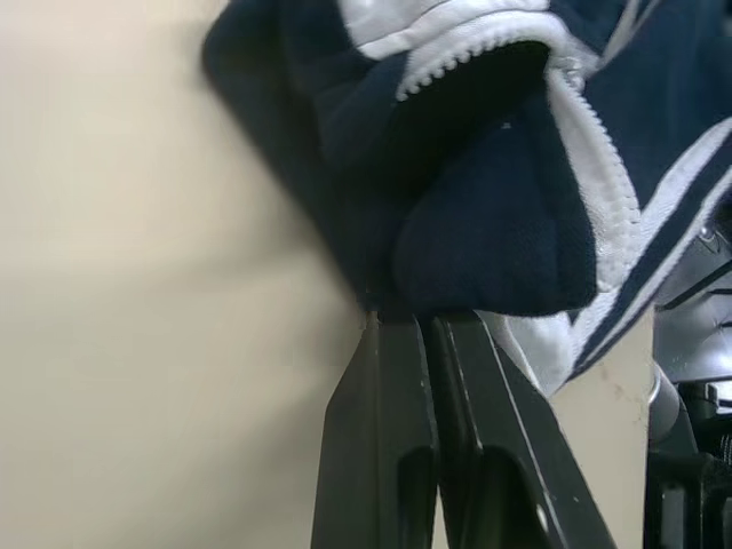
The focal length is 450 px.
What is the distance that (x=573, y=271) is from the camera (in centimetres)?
8.0

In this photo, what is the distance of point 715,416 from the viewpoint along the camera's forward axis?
1.708ft

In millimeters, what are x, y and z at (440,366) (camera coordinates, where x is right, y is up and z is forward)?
(12, -14, 70)

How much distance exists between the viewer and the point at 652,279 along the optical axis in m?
0.147

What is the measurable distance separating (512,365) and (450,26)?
68mm

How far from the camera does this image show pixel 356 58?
0.104 m

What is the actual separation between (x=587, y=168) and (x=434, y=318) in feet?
0.142

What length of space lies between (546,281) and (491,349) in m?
0.019

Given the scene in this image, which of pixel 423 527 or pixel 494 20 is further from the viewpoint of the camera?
pixel 494 20

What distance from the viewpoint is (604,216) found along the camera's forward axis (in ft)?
0.271

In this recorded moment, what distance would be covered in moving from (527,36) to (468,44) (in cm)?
1.1

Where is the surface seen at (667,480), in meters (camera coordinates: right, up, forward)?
(0.217, -0.148, 0.320)

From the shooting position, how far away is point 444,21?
0.091m

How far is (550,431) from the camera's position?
0.199 feet

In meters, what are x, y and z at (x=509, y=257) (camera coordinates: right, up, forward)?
(0.027, 0.003, 0.083)

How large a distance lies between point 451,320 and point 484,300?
11 millimetres

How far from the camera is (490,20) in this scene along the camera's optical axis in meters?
0.086

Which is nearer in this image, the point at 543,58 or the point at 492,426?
the point at 492,426

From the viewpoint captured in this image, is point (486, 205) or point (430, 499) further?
point (486, 205)

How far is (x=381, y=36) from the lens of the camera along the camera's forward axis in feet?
0.322
